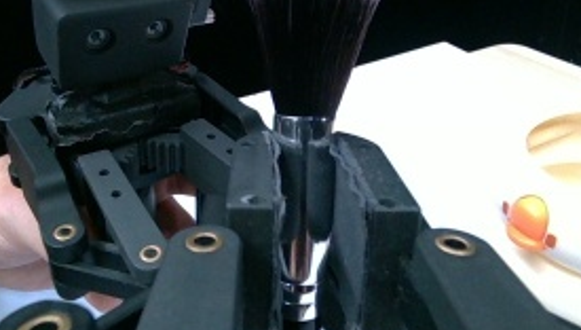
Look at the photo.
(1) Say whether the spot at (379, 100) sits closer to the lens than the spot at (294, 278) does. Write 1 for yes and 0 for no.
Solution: 0
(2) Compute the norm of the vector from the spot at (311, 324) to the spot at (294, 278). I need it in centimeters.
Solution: 1.1
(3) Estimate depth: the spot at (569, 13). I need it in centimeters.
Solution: 122.9
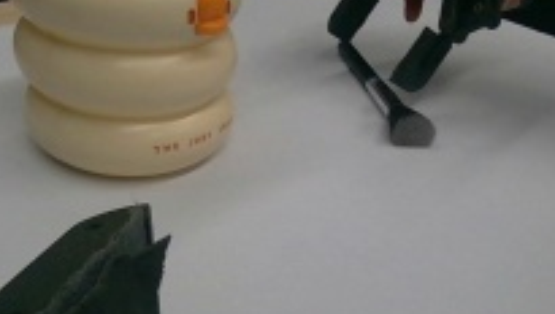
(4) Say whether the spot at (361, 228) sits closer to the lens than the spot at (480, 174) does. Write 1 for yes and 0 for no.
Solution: 1
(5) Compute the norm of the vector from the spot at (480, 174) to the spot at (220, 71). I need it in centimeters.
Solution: 16.3
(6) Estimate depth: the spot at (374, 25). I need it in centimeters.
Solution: 53.7
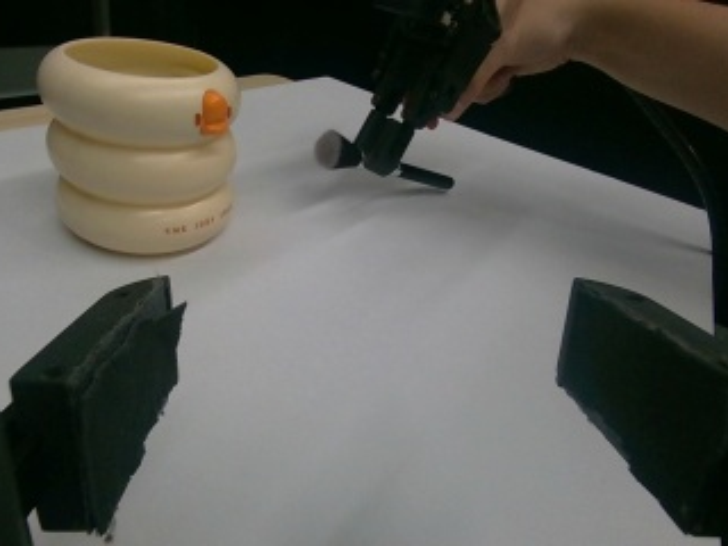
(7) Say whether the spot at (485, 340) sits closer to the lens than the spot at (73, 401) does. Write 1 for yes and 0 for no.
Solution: 0
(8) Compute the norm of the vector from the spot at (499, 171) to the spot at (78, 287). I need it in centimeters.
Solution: 40.9
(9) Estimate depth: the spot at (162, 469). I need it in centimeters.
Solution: 17.9
